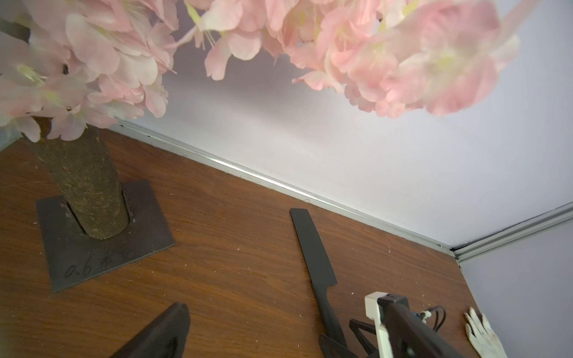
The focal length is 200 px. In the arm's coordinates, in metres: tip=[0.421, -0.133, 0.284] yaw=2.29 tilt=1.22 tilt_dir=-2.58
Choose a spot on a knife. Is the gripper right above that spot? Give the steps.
Knife: at (312, 248)
Going straight down, the gripper lands at: (210, 351)
Error right in the picture ≈ 0.175 m
Error up in the picture ≈ 0.175 m
Picture right, in the arm's axes = (cos(yaw), sin(yaw)) = (cos(2.29), sin(2.29)) = (-0.659, 0.752)
Picture up, in the arm's axes = (-sin(yaw), cos(yaw)) = (-0.752, -0.659)
Move = error right × picture right + error up × picture up = 0.175 × (-0.659, 0.752) + 0.175 × (-0.752, -0.659) = (-0.247, 0.016) m
Target = tip + move = (0.421, -0.133) + (-0.247, 0.016) = (0.174, -0.117) m
Length of the move = √((-0.247)² + 0.016²) = 0.248 m
Lined up (within 0.02 m)? 0.248 ≥ 0.02, so no
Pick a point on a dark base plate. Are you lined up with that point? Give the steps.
Dark base plate: at (102, 242)
Going straight down, the gripper lands at: (210, 351)
Error right in the picture ≈ -0.185 m
Error up in the picture ≈ 0.115 m
Picture right, in the arm's axes = (cos(yaw), sin(yaw)) = (cos(2.29), sin(2.29)) = (-0.659, 0.752)
Picture up, in the arm's axes = (-sin(yaw), cos(yaw)) = (-0.752, -0.659)
Move = error right × picture right + error up × picture up = -0.185 × (-0.659, 0.752) + 0.115 × (-0.752, -0.659) = (0.035, -0.215) m
Target = tip + move = (0.421, -0.133) + (0.035, -0.215) = (0.456, -0.348) m
Length of the move = √(0.035² + (-0.215)²) = 0.218 m
Lined up (within 0.02 m)? 0.218 ≥ 0.02, so no
